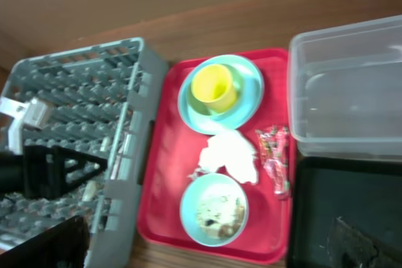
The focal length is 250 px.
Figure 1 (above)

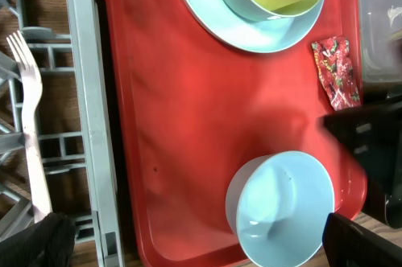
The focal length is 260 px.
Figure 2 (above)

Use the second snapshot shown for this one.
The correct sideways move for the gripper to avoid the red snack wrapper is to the left.
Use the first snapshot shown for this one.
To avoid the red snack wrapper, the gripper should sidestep left.
